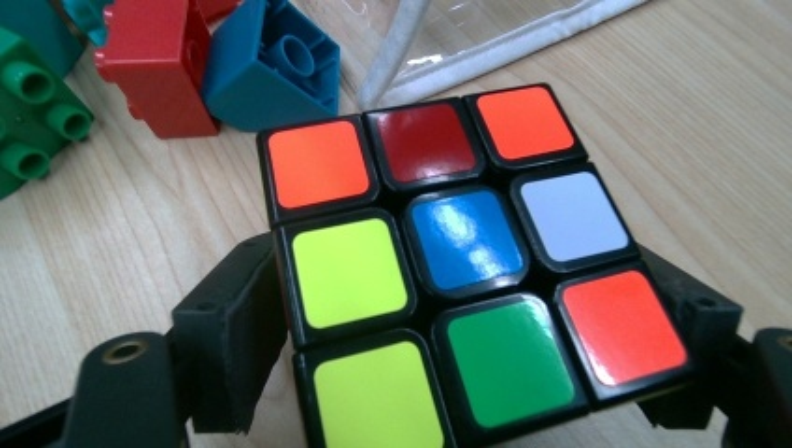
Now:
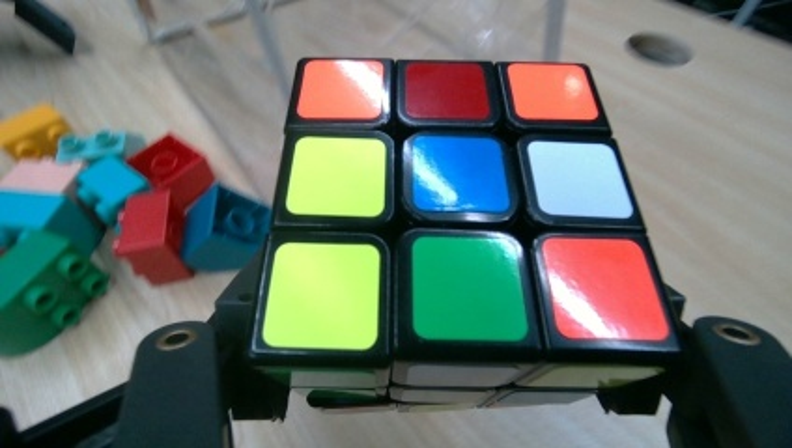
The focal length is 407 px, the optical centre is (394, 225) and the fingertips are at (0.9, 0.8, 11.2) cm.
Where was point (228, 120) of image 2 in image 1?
out of view
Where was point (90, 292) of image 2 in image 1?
[63, 131]
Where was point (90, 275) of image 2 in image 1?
[62, 105]
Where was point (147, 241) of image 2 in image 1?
[151, 59]
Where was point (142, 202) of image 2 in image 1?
[143, 1]
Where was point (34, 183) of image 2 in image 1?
out of view
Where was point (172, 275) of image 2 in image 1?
[187, 125]
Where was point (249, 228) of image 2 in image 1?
[308, 71]
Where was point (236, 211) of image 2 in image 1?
[291, 39]
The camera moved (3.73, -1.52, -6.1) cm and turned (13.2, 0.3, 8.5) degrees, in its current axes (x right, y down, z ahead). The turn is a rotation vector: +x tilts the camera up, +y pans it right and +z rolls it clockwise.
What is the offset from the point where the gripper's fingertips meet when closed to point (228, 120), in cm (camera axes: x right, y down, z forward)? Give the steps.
Same point in image 1: out of view, so can't triangulate
Estimated depth ≈ 26.5 cm
Right of the camera = (x - centre x) × depth / focal length = (228 - 394) × 26.5 / 407 = -10.8 cm
Down from the camera = (y - centre y) × depth / focal length = (120 - 225) × 26.5 / 407 = -6.8 cm
Offset = (right, down, depth) - fingertips = (-10.8, -6.8, 26.5) - (0.9, 0.8, 11.2) = (-11.7, -7.6, 15.3) cm
Between the fingers? no
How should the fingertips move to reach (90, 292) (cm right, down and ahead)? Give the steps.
Same point in image 1: (63, 131)
Lens distortion: small
Corrected for the turn = (63, 131) rotated by (-13.2, -0.3, -8.5) degrees = (60, 275)
Parallax in x = 60 - 90 = -30 px
Pixels from centre = 60 - 394 = -334 px
Depth = (focal length × move right - pixels from centre × move ahead) / parallax = (407 × 3.73 - (-334) × (-6.1)) / (-30) = (1518.11 - 2037.4) / (-30) = -519.29 / (-30) = 17.3 cm
Right of the camera ≈ -13.1 cm
Down from the camera ≈ 2.9 cm
Offset = (right, down, depth) - fingertips = (-13.1, 2.9, 17.3) - (0.9, 0.8, 11.2) = (-14.0, 2.1, 6.1) cm
Between the fingers? no
